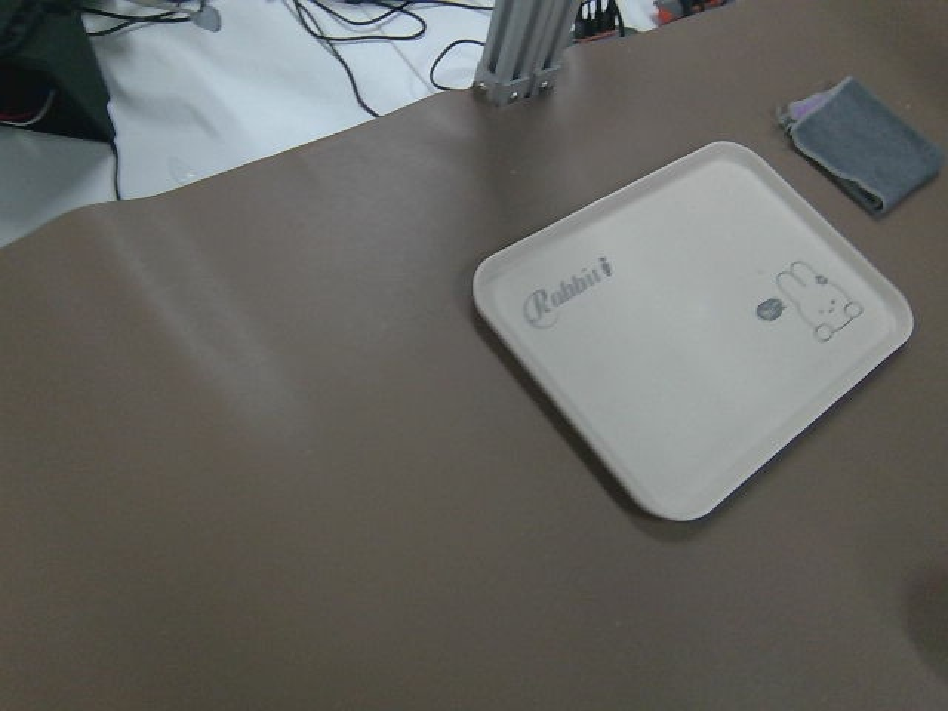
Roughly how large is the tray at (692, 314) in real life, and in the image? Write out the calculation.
Real size ≈ 22.3 cm
Edge pixels: (598, 201), (799, 433)
Apparent size = √((799 - 598)² + (433 - 201)²) = 307 px
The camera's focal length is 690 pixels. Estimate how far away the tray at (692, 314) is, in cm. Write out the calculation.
Distance from the camera = focal length · real size / apparent size = 690 · 22.3 / 307 = 50.1 cm
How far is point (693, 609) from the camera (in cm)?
41.1
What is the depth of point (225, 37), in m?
0.686
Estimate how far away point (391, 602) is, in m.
0.379
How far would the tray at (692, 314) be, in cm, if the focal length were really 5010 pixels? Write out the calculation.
Distance from the camera = focal length · real size / apparent size = 5010 · 22.3 / 307 = 363.9 cm
